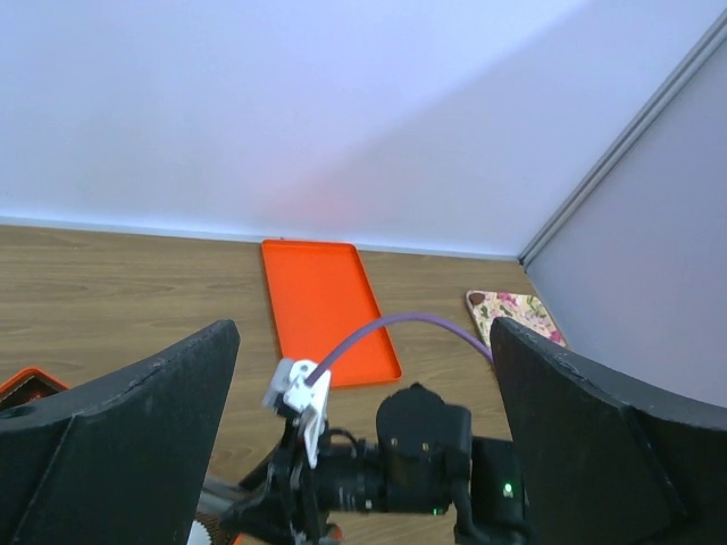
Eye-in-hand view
Tell me the distance from the camera to the spot at pixel (76, 488). No need to be exact. 7 cm.
Tell me the distance from the camera to the spot at pixel (569, 392). No need to be exact. 9 cm.
Tell me the distance from the camera to the spot at pixel (191, 290). No need to be exact. 73 cm.
